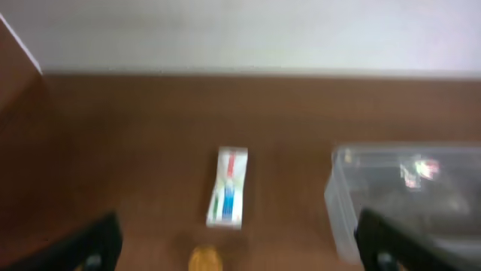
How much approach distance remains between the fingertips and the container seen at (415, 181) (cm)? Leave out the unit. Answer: 26.7
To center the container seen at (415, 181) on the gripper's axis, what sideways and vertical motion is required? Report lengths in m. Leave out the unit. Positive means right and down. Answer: (0.298, 0.180)
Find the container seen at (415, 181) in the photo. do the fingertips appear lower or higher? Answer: lower
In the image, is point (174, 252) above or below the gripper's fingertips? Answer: below
